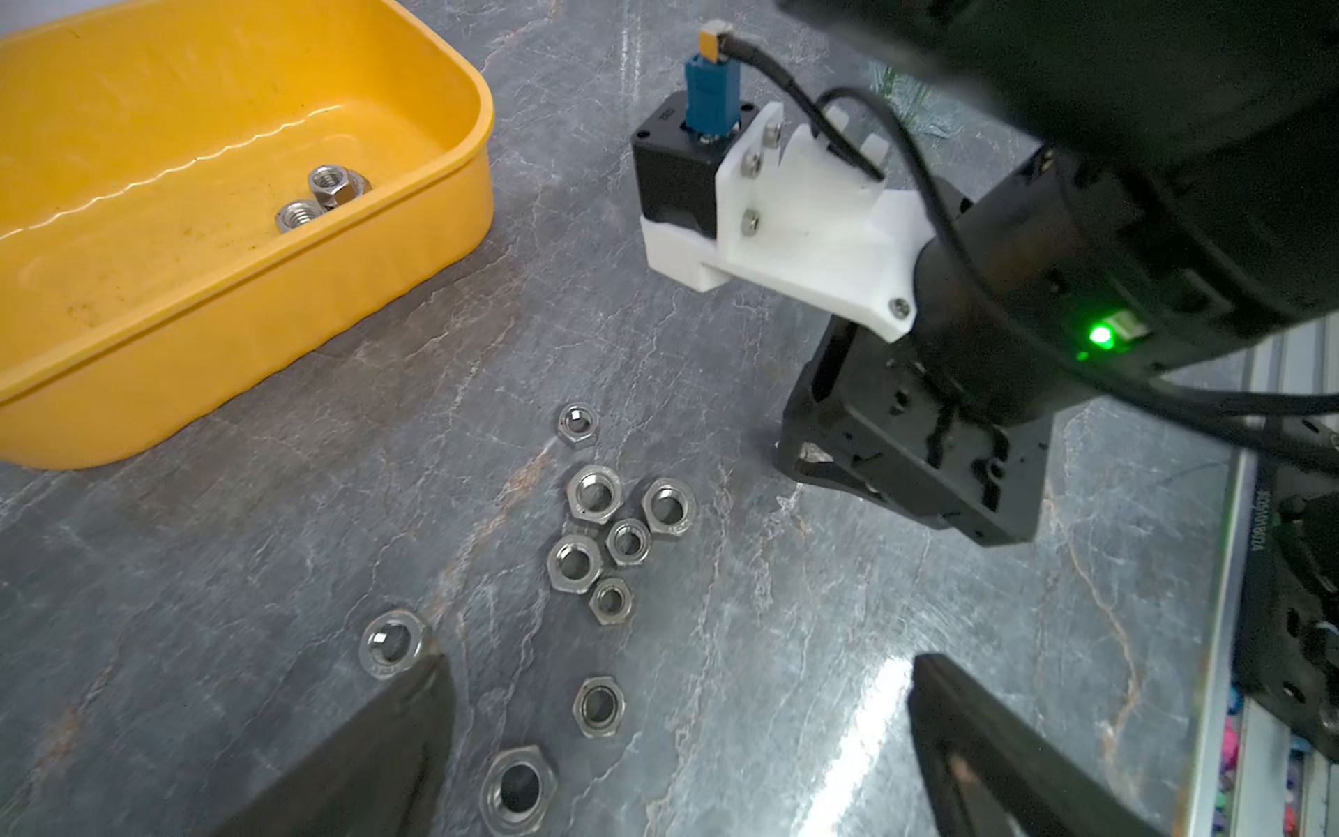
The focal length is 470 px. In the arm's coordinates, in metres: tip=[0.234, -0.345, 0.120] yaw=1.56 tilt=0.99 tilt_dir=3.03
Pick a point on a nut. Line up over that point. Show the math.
Nut: pixel (518, 780)
Spot straight below the gripper: (635, 685)
Error right in the image ≈ -0.041 m
Error up in the image ≈ -0.027 m
Image right, in the arm's axes = (cos(yaw), sin(yaw)) = (cos(1.56), sin(1.56)) = (0.011, 1.000)
Image up, in the arm's axes = (-sin(yaw), cos(yaw)) = (-1.000, 0.011)
Move = error right · image right + error up · image up = -0.041 · (0.011, 1.000) + (-0.027) · (-1.000, 0.011) = (0.027, -0.041) m
Goal = tip + move = (0.234, -0.345) + (0.027, -0.041) = (0.261, -0.386) m
Distance to move = √(0.027² + (-0.041)²) = 0.049 m
Lined up to begin with (within 0.02 m)? 0.049 ≥ 0.02, so no
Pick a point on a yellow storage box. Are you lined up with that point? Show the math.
Yellow storage box: pixel (174, 109)
Spot straight below the gripper: (635, 685)
Error right in the image ≈ -0.247 m
Error up in the image ≈ 0.239 m
Image right, in the arm's axes = (cos(yaw), sin(yaw)) = (cos(1.56), sin(1.56)) = (0.011, 1.000)
Image up, in the arm's axes = (-sin(yaw), cos(yaw)) = (-1.000, 0.011)
Move = error right · image right + error up · image up = -0.247 · (0.011, 1.000) + 0.239 · (-1.000, 0.011) = (-0.242, -0.244) m
Goal = tip + move = (0.234, -0.345) + (-0.242, -0.244) = (-0.008, -0.589) m
Distance to move = √((-0.242)² + (-0.244)²) = 0.344 m
Lined up (within 0.02 m)? 0.344 ≥ 0.02, so no
